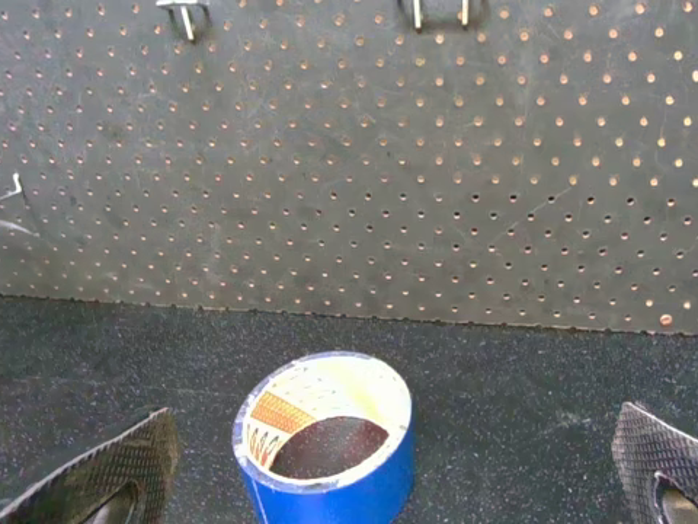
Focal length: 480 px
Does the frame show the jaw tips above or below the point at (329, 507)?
The jaw tips appear above the point at (329, 507) in the frame.
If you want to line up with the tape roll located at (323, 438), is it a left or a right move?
The lateral correction needed for the tape roll located at (323, 438) is to the left.
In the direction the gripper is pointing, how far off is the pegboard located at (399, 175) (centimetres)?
Along the tool axis, the pegboard located at (399, 175) sits beyond the tool tip by 25.5 centimetres.
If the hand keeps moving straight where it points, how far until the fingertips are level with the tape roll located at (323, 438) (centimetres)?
Projected onto the approach axis, the distance from the fingertips to the tape roll located at (323, 438) comes to 13.2 centimetres.
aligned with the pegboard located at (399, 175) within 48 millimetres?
yes
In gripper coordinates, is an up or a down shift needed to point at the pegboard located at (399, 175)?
To aim directly at the pegboard located at (399, 175), the end effector must shift, in its own frame, down.
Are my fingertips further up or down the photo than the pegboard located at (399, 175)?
In the photo, the fingertips appear further down.
